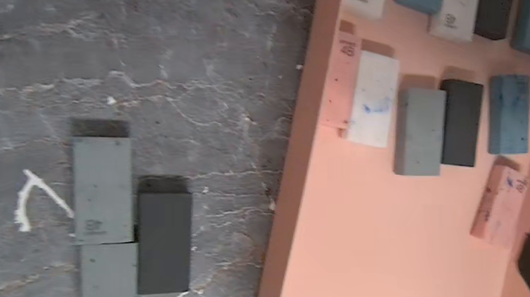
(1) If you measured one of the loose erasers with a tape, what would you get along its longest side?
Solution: Around 52 millimetres
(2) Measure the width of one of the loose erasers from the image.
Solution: Around 26 millimetres
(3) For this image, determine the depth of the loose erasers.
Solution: Around 211 millimetres
